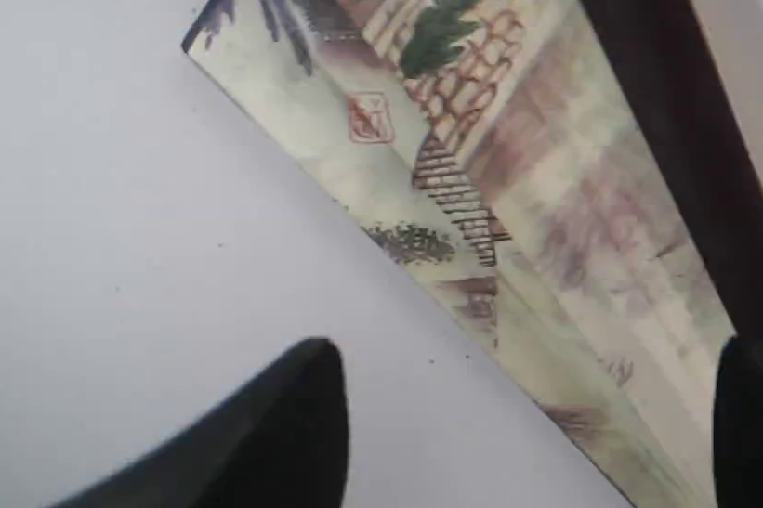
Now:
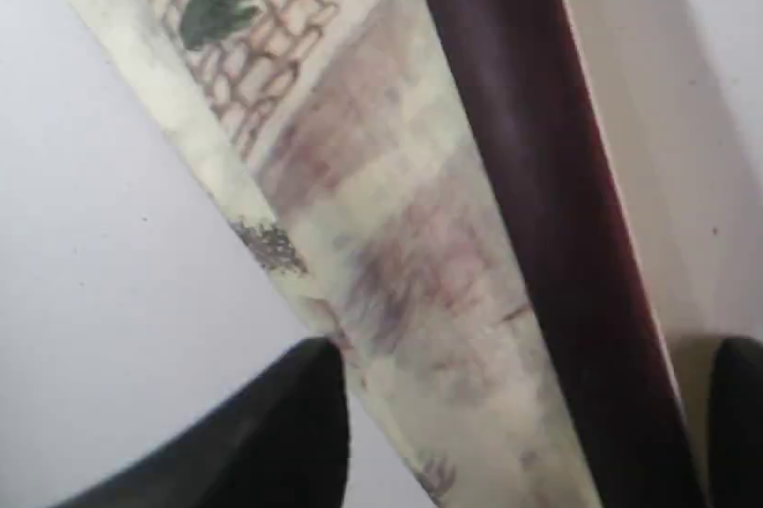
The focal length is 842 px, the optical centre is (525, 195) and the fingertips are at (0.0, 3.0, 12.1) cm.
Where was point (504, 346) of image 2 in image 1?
[659, 274]
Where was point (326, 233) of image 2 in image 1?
[522, 204]
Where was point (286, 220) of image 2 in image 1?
[487, 198]
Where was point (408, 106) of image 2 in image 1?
[573, 112]
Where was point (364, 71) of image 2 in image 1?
[542, 89]
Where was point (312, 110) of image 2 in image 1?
[508, 116]
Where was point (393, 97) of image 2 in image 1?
[562, 107]
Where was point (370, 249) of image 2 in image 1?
[556, 213]
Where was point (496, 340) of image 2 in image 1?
[653, 270]
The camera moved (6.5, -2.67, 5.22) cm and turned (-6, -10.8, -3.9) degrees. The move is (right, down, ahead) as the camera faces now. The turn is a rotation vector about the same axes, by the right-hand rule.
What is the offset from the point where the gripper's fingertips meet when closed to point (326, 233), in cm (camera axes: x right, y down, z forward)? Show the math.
In image 1: (522, 204)
Lens distortion: small
Without the rotation = (522, 204) rotated by (6, 10.8, 3.9) degrees = (685, 120)
Shift in x = 685 - 326 = 359 px
Pixels from centre = 685 - 525 = 160 px
Depth = (focal length · move right - pixels from centre · move ahead) / shift = (842 · 6.5 - 160 · 5.22) / 359 = (5473 - 835.2) / 359 = 4637.8 / 359 = 12.9 cm
Right of the camera = (x - centre x) · depth / focal length = (326 - 525) · 12.9 / 842 = -3.0 cm
Down from the camera = (y - centre y) · depth / focal length = (233 - 195) · 12.9 / 842 = 0.6 cm
Offset = (right, down, depth) - fingertips = (-3.0, 0.6, 12.9) - (0.0, 3.0, 12.1) = (-3.0, -2.4, 0.8) cm
Between the fingers? no
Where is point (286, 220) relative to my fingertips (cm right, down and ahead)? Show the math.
In image 1: (487, 198)
Lens distortion: small
Without the rotation = (487, 198) rotated by (6, 10.8, 3.9) degrees = (650, 112)
Shift in x = 650 - 286 = 364 px
Pixels from centre = 650 - 525 = 125 px
Depth = (focal length · move right - pixels from centre · move ahead) / shift = (842 · 6.5 - 125 · 5.22) / 364 = (5473 - 652.5) / 364 = 4820.5 / 364 = 13.2 cm
Right of the camera = (x - centre x) · depth / focal length = (286 - 525) · 13.2 / 842 = -3.7 cm
Down from the camera = (y - centre y) · depth / focal length = (220 - 195) · 13.2 / 842 = 0.4 cm
Offset = (right, down, depth) - fingertips = (-3.7, 0.4, 13.2) - (0.0, 3.0, 12.1) = (-3.7, -2.6, 1.1) cm
Between the fingers? no
